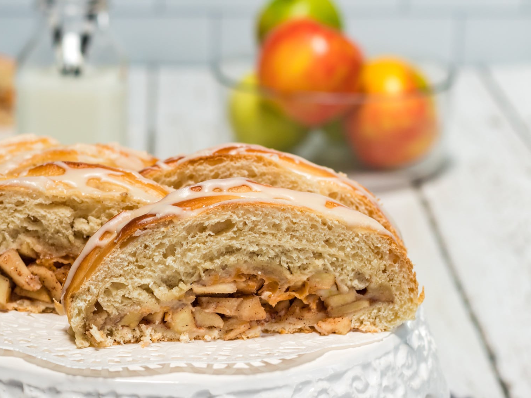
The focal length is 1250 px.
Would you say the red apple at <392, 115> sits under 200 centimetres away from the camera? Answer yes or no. Yes.
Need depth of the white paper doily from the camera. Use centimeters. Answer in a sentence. The white paper doily appears at a camera distance of 47.7 centimetres.
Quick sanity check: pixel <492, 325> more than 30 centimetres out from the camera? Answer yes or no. Yes.
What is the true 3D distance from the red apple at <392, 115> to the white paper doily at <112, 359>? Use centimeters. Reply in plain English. Straight-line distance, the red apple at <392, 115> to the white paper doily at <112, 359>: 39.3 centimetres.
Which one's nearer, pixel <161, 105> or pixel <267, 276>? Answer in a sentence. For pixel <161, 105> versus pixel <267, 276>, closer to the camera is pixel <267, 276>.
